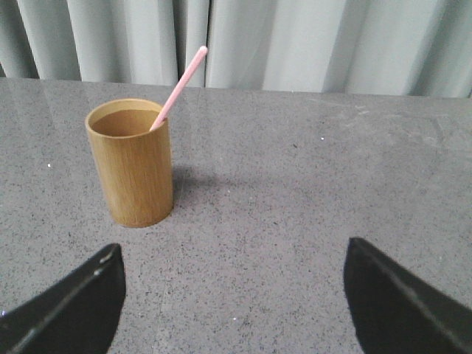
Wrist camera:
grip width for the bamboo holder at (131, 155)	7.8 cm.
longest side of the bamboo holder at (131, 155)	14.6 cm.
